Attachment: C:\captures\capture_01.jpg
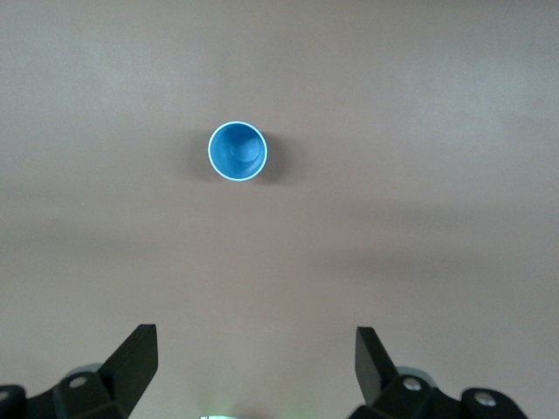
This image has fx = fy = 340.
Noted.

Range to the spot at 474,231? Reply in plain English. The depth is 58.4 cm.
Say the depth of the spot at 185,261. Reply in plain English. The camera is 59.2 cm from the spot at 185,261.
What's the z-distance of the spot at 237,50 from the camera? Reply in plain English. Around 51.1 cm.
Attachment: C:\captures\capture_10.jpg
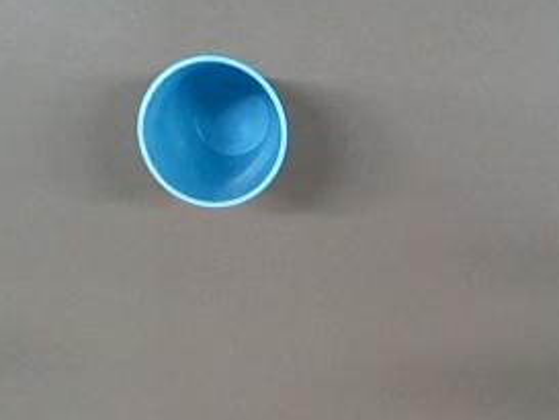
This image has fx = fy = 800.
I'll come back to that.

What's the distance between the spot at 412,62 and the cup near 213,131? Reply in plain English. The distance is about 13.4 cm.
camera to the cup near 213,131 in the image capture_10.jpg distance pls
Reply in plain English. It's roughly 52.4 cm from the lens.
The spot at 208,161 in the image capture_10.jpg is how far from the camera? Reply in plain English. Close to 50.8 cm.
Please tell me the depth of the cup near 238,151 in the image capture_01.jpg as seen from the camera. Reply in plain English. About 54.7 cm from the camera.
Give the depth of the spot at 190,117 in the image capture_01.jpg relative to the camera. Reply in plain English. Roughly 53.4 cm.
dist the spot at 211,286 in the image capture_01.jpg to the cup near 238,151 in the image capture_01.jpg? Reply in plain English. That's roughly 24.5 cm.
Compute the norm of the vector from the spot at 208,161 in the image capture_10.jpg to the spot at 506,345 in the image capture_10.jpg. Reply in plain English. ~24.1 cm
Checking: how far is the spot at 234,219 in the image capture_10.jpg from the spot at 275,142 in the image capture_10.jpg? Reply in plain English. approx 7.8 cm
